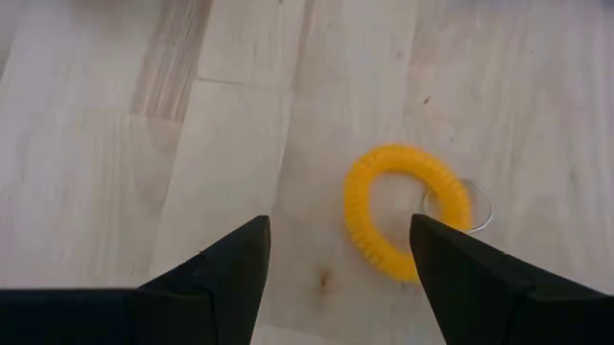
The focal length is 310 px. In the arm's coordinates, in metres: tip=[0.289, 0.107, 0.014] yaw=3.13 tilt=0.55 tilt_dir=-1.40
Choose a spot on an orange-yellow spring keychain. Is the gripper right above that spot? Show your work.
Orange-yellow spring keychain: pixel (395, 210)
Going straight down, the gripper lands at: (339, 227)
Gap right in the picture ≈ 0.024 m
Gap up in the picture ≈ 0.007 m
Picture right, in the arm's axes = (cos(yaw), sin(yaw)) = (cos(3.13), sin(3.13)) = (-1.000, 0.012)
Picture up, in the arm's axes = (-sin(yaw), cos(yaw)) = (-0.012, -1.000)
Move = gap right × picture right + gap up × picture up = 0.024 × (-1.000, 0.012) + 0.007 × (-0.012, -1.000) = (-0.024, -0.007) m
Goal = tip + move = (0.289, 0.107) + (-0.024, -0.007) = (0.265, 0.100) m
Length of the move = √((-0.024)² + (-0.007)²) = 0.025 m
Lined up (within 0.02 m)? 0.025 ≥ 0.02, so no
